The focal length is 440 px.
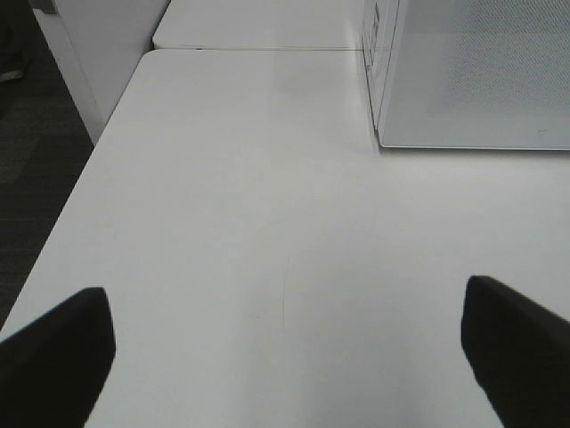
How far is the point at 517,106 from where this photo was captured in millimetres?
473

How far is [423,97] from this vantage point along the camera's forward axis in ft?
1.547

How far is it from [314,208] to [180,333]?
0.613ft

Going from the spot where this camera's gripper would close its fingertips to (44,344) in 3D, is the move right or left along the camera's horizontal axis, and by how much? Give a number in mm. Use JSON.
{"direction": "left", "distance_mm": 48}

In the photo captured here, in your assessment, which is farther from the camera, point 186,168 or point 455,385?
point 186,168

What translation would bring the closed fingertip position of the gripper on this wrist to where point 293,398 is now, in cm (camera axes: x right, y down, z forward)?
(0.8, 12.5, 22.1)

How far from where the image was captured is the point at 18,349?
86mm

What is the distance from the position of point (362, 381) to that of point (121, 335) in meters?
0.205

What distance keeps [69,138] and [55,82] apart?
41.2cm

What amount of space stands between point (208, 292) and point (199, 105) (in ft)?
0.956

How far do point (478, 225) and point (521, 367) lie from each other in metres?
0.391

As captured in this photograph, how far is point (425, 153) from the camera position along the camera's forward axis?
530 mm

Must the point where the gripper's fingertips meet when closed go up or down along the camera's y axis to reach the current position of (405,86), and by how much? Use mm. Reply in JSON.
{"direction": "up", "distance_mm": 145}

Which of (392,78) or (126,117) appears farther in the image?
(126,117)

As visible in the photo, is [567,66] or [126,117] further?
[126,117]

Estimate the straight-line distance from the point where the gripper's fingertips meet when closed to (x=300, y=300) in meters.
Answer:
0.286

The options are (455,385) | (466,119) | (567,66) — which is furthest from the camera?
(466,119)

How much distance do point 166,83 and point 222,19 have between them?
0.655 ft

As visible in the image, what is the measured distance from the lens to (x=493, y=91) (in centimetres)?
46.2

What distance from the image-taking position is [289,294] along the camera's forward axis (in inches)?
15.88

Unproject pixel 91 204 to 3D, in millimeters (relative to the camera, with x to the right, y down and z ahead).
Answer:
(-209, 11, 482)

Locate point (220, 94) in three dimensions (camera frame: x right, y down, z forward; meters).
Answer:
(-0.089, -0.141, 0.620)

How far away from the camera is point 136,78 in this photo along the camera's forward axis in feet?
2.121

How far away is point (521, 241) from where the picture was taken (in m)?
0.442

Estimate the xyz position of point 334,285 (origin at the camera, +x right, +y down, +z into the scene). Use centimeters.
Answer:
(4.7, 8.5, 40.8)

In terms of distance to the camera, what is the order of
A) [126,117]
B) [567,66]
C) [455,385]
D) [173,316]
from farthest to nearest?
[126,117] > [567,66] > [173,316] > [455,385]

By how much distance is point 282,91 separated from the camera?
62.1 centimetres
